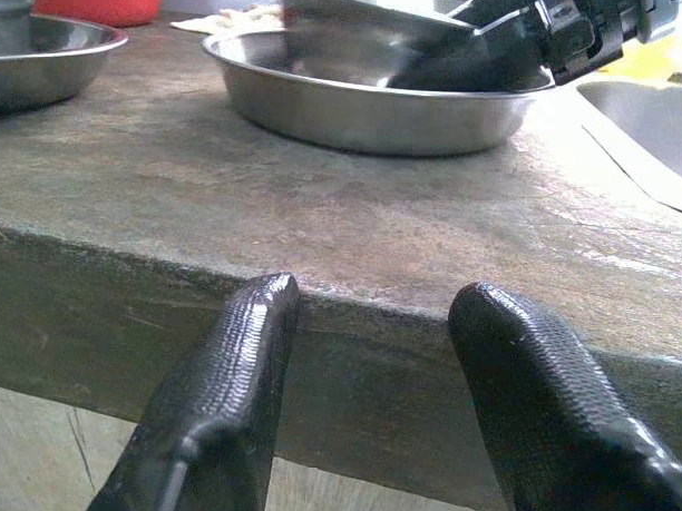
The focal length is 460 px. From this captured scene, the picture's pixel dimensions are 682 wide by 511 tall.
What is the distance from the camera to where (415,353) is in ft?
0.37

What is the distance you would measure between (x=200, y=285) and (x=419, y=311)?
2.22 inches

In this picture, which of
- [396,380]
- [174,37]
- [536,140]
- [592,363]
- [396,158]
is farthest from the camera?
[174,37]

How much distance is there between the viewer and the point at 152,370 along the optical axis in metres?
0.14

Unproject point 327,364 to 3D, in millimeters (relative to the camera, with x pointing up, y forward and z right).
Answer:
(-29, 121, -4)

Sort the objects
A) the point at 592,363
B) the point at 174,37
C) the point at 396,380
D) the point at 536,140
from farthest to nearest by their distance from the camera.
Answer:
the point at 174,37
the point at 536,140
the point at 396,380
the point at 592,363

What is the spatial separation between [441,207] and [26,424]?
8.96 inches

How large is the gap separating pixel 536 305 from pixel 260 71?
0.15 metres

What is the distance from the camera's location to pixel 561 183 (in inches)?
7.50

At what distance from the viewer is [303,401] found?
13.2 centimetres

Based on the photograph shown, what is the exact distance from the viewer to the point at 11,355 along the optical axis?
15.5cm

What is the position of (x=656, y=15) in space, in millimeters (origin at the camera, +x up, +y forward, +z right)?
(97, 180, 128)

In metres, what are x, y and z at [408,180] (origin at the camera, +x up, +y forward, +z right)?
(0.029, 0.175, 0.026)

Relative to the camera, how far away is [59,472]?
0.821ft

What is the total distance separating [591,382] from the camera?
6.1 centimetres

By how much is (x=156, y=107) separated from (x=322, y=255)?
0.16 metres

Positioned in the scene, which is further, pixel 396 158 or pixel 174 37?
pixel 174 37

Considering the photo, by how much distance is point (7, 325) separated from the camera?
14.6cm

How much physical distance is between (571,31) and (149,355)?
0.655ft

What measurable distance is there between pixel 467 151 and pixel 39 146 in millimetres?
178

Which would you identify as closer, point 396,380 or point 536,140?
point 396,380

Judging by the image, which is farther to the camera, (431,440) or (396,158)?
(396,158)

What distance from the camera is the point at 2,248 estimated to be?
0.13 m
